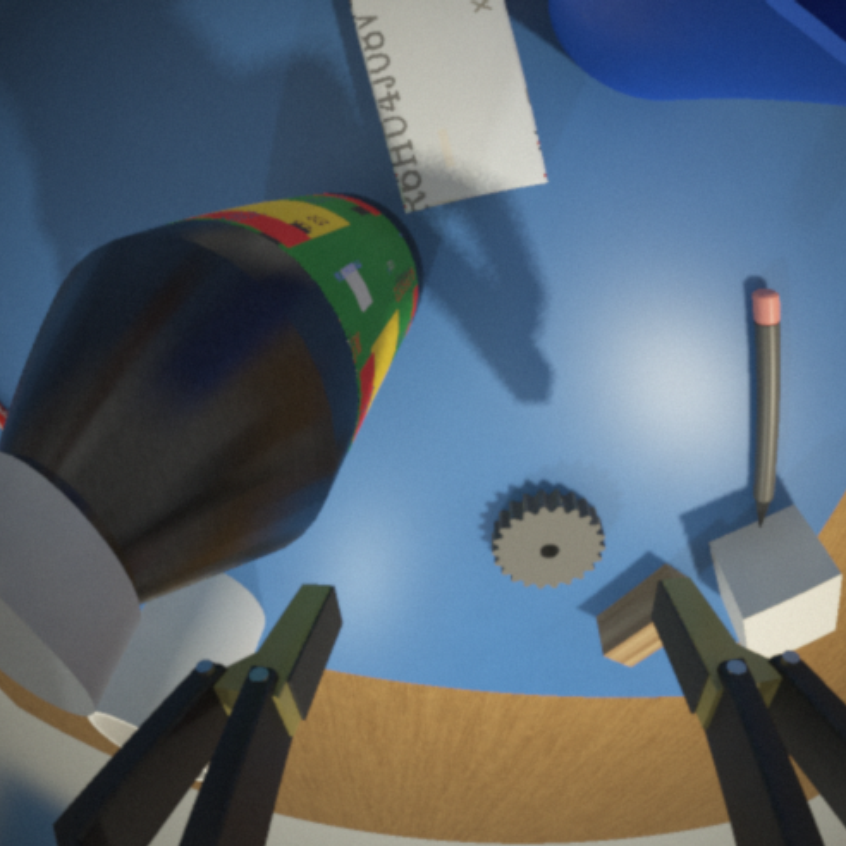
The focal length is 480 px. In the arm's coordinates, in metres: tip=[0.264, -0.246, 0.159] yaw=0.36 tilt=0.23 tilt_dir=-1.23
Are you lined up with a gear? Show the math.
Gear: pixel (545, 527)
Where the gripper would land: (495, 461)
Error right in the image ~ 0.021 m
Error up in the image ~ -0.025 m
Image right, in the arm's axes = (cos(yaw), sin(yaw)) = (cos(0.36), sin(0.36)) = (0.936, 0.352)
Image up, in the arm's axes = (-sin(yaw), cos(yaw)) = (-0.352, 0.936)
Move = error right * image right + error up * image up = 0.021 * (0.936, 0.352) + (-0.025) * (-0.352, 0.936) = (0.028, -0.016) m
New position = tip + move = (0.264, -0.246) + (0.028, -0.016) = (0.292, -0.262) m
Length of the move = sqrt(0.028**2 + (-0.016)**2) = 0.032 m
Lined up (within 0.02 m)? 0.032 >= 0.02, so no
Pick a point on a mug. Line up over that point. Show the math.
Mug: pixel (176, 647)
Where the gripper would land: (495, 461)
Error right in the image ~ -0.157 m
Error up in the image ~ -0.070 m
Image right, in the arm's axes = (cos(yaw), sin(yaw)) = (cos(0.36), sin(0.36)) = (0.936, 0.352)
Image up, in the arm's axes = (-sin(yaw), cos(yaw)) = (-0.352, 0.936)
Move = error right * image right + error up * image up = -0.157 * (0.936, 0.352) + (-0.070) * (-0.352, 0.936) = (-0.122, -0.121) m
New position = tip + move = (0.264, -0.246) + (-0.122, -0.121) = (0.142, -0.367) m
Length of the move = sqrt((-0.122)**2 + (-0.121)**2) = 0.172 m
Lined up before the move (within 0.02 m)? 0.172 >= 0.02, so no
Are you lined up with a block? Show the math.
Block: pixel (631, 621)
Where the gripper would land: (495, 461)
Error right in the image ~ 0.068 m
Error up in the image ~ -0.086 m
Image right, in the arm's axes = (cos(yaw), sin(yaw)) = (cos(0.36), sin(0.36)) = (0.936, 0.352)
Image up, in the arm's axes = (-sin(yaw), cos(yaw)) = (-0.352, 0.936)
Move = error right * image right + error up * image up = 0.068 * (0.936, 0.352) + (-0.086) * (-0.352, 0.936) = (0.094, -0.057) m
New position = tip + move = (0.264, -0.246) + (0.094, -0.057) = (0.358, -0.303) m
Length of the move = sqrt(0.094**2 + (-0.057)**2) = 0.110 m
Lined up (within 0.02 m)? 0.110 >= 0.02, so no
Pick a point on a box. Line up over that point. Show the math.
Box: pixel (449, 97)
Where the gripper would land: (495, 461)
Error right in the image ~ -0.010 m
Error up in the image ~ 0.131 m
Image right, in the arm's axes = (cos(yaw), sin(yaw)) = (cos(0.36), sin(0.36)) = (0.936, 0.352)
Image up, in the arm's axes = (-sin(yaw), cos(yaw)) = (-0.352, 0.936)
Move = error right * image right + error up * image up = -0.010 * (0.936, 0.352) + 0.131 * (-0.352, 0.936) = (-0.055, 0.119) m
New position = tip + move = (0.264, -0.246) + (-0.055, 0.119) = (0.209, -0.127) m
Length of the move = sqrt((-0.055)**2 + 0.119**2) = 0.131 m
Lined up before the move (within 0.02 m)? 0.131 >= 0.02, so no
